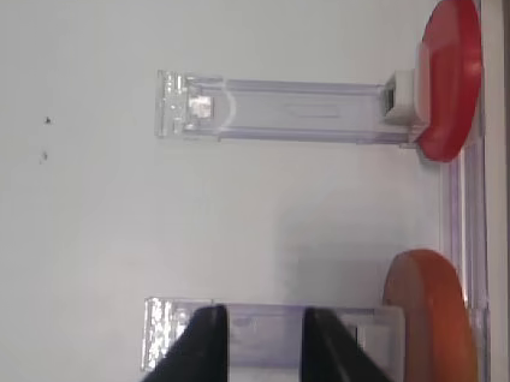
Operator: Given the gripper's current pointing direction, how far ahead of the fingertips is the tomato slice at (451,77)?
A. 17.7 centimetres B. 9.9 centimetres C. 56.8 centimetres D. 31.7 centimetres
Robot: A. 17.7 centimetres
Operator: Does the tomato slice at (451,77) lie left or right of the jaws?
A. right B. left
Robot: A. right
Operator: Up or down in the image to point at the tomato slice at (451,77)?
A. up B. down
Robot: A. up
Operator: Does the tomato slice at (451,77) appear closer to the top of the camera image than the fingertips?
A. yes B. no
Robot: A. yes
